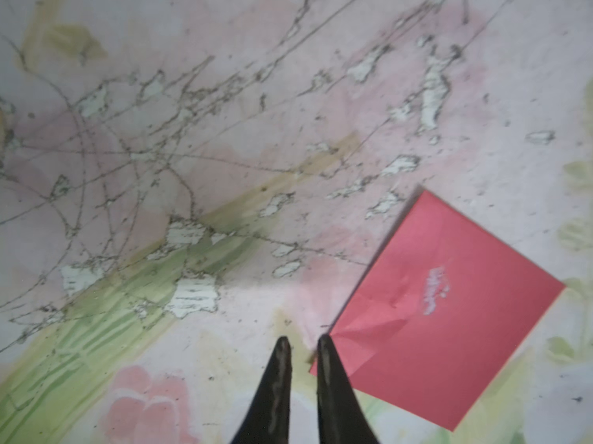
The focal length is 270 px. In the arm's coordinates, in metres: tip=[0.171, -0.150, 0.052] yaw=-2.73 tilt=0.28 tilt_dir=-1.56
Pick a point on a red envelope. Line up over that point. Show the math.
Red envelope: at (452, 297)
Going straight down, the gripper lands at: (295, 288)
Offset right in the image ~ 0.087 m
Offset up in the image ~ -0.011 m
Image right, in the arm's axes = (cos(yaw), sin(yaw)) = (cos(-2.73), sin(-2.73)) = (-0.916, -0.400)
Image up, in the arm's axes = (-sin(yaw), cos(yaw)) = (0.400, -0.916)
Move = offset right * image right + offset up * image up = 0.087 * (-0.916, -0.400) + (-0.011) * (0.400, -0.916) = (-0.084, -0.025) m
New position = tip + move = (0.171, -0.150) + (-0.084, -0.025) = (0.087, -0.175) m
Distance to move = sqrt((-0.084)**2 + (-0.025)**2) = 0.088 m
Lined up before moving (within 0.02 m)? 0.088 >= 0.02, so no
